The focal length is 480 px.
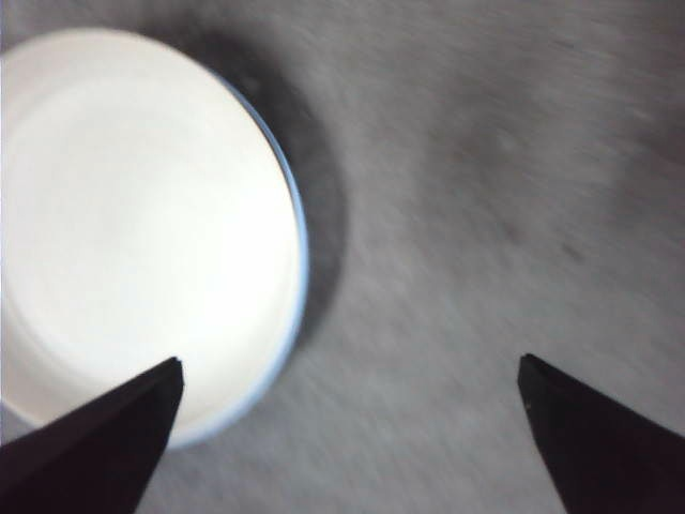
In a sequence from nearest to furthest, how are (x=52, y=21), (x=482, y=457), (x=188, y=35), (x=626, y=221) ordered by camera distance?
(x=626, y=221), (x=482, y=457), (x=188, y=35), (x=52, y=21)

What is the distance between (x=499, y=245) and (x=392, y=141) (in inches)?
2.55

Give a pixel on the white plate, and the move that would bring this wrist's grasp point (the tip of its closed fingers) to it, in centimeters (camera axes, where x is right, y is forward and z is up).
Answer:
(140,237), offset (-11.0, 12.7, 3.9)

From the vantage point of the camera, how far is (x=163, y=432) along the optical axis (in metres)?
0.112

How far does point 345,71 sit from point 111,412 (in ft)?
0.566

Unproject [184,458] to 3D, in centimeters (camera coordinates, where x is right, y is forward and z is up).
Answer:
(-9.1, 26.7, -11.2)

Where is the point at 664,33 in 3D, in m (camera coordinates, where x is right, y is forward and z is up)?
(0.118, 0.181, 0.083)

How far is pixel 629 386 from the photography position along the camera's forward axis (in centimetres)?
19.8

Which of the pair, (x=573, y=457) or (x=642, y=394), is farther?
(x=642, y=394)

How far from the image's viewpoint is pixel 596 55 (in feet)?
0.617

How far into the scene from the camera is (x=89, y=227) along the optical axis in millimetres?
261

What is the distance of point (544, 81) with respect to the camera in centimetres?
19.4

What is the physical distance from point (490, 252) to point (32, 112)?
251 mm

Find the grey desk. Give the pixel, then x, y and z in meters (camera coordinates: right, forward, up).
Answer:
(482, 214), at (0.056, 0.206, 0.017)

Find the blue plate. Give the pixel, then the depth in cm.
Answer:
(301,258), 22.0 cm

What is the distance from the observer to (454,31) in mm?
201

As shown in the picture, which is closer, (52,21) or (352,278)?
(352,278)

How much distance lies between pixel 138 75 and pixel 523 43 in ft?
0.563

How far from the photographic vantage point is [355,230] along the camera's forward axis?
223mm

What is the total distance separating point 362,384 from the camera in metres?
0.231
